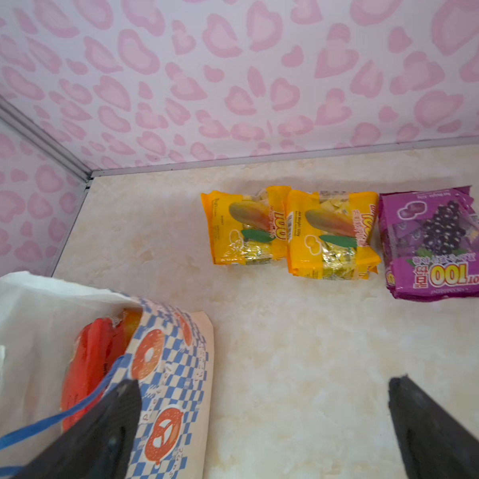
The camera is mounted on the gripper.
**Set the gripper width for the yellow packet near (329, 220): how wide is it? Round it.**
12 centimetres.

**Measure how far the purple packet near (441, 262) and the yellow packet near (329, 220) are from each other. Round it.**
16 centimetres.

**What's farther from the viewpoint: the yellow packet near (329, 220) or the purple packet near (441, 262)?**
The yellow packet.

